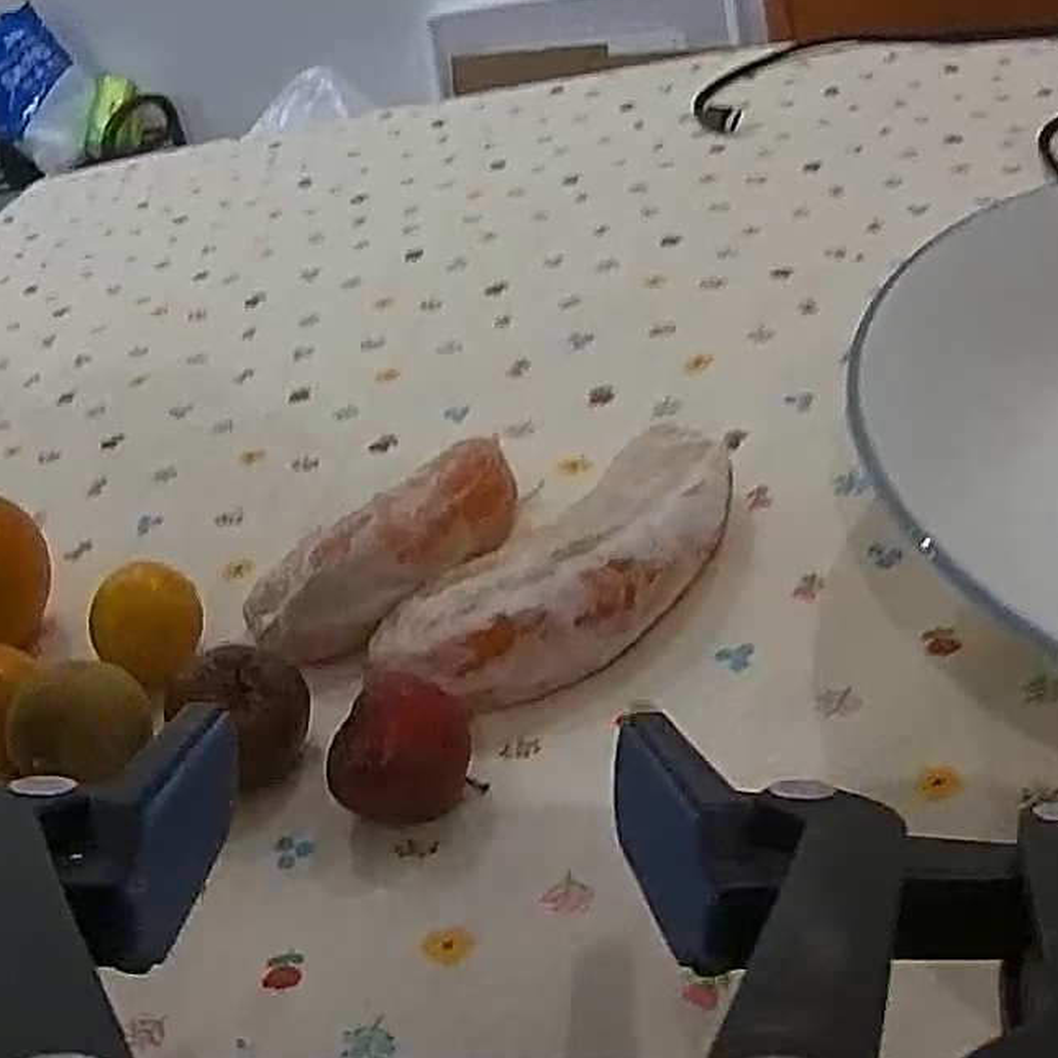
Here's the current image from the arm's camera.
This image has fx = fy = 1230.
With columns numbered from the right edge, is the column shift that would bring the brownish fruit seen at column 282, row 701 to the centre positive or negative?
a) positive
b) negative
b
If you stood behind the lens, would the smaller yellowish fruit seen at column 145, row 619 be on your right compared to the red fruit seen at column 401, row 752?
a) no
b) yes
a
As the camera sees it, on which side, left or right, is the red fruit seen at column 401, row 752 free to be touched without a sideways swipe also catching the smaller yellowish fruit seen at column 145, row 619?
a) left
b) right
b
